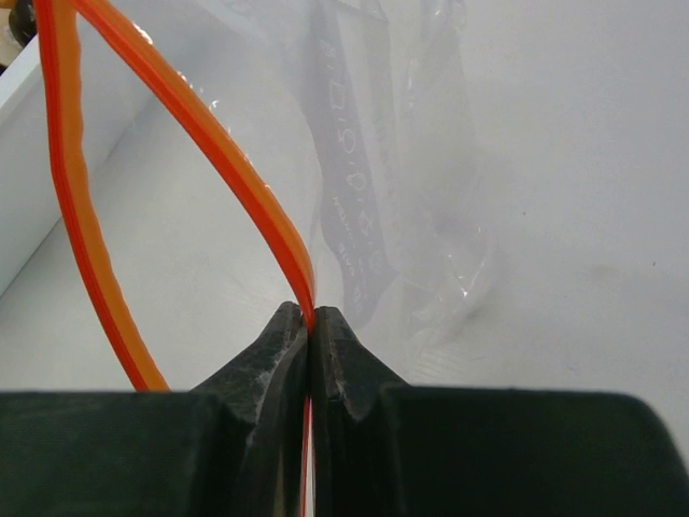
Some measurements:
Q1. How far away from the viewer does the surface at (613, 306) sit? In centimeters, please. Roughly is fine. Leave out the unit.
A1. 36

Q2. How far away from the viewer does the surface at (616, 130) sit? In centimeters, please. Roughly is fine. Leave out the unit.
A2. 41

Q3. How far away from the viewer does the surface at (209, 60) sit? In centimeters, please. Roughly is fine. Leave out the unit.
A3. 49

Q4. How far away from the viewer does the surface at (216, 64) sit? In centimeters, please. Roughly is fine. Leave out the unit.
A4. 48

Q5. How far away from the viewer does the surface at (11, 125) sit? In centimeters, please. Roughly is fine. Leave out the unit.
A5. 34

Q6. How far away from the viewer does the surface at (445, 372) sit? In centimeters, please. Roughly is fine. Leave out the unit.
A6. 36

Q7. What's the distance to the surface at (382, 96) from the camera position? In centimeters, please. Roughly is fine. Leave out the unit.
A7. 45

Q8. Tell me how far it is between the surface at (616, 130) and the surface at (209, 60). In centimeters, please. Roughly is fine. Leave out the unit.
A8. 40

